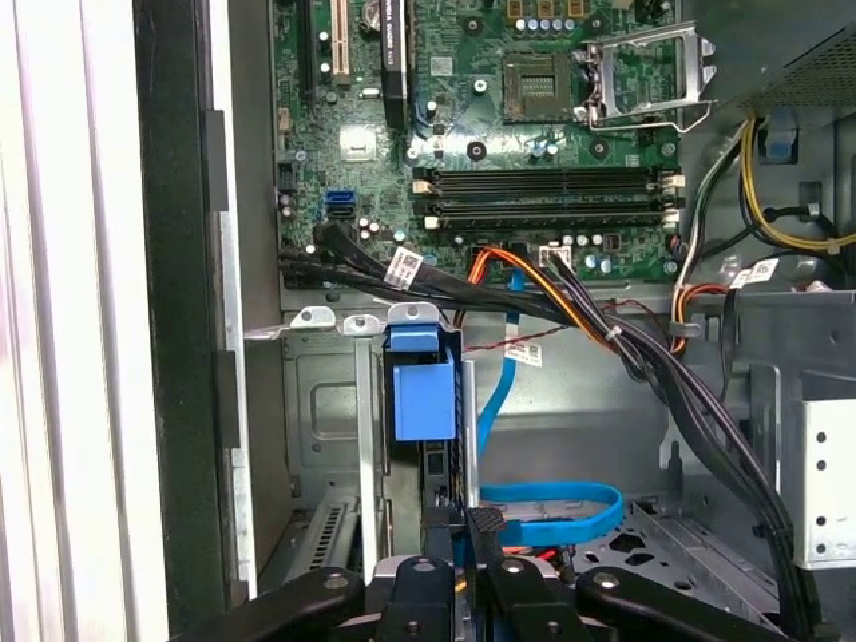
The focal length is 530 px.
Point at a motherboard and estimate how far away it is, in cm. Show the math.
Pixel: (537, 121)
Endpoints: (276, 141), (678, 141)
Size in the image = 678 − 276 = 402 px
True size ≈ 24.7 cm
Depth = focal length × true size / size in the image = 530 × 24.7 / 402 = 32.6 cm
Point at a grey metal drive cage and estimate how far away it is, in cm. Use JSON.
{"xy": [367, 455], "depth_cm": 18.7}
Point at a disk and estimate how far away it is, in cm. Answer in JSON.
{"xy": [421, 400], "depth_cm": 18.5}
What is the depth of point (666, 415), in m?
0.351
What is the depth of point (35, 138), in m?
0.332
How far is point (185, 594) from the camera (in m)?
0.168
